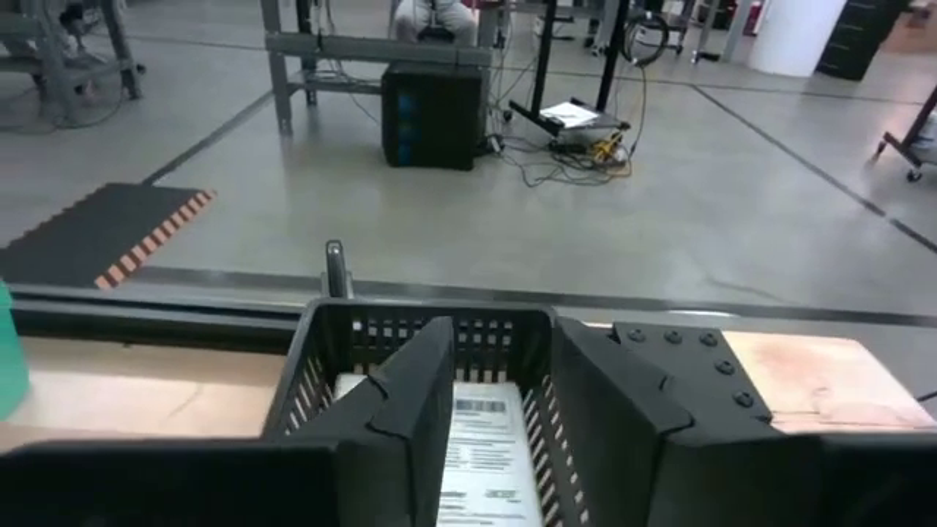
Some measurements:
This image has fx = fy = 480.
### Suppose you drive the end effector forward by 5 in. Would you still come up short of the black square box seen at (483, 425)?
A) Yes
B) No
B) No

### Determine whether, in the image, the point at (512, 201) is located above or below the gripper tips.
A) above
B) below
A) above

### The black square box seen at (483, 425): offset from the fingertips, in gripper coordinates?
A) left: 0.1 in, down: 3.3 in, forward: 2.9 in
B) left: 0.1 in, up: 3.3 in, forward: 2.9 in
A) left: 0.1 in, down: 3.3 in, forward: 2.9 in

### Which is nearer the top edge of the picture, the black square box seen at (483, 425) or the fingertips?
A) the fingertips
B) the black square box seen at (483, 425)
A) the fingertips

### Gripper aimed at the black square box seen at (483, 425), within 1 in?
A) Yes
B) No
B) No

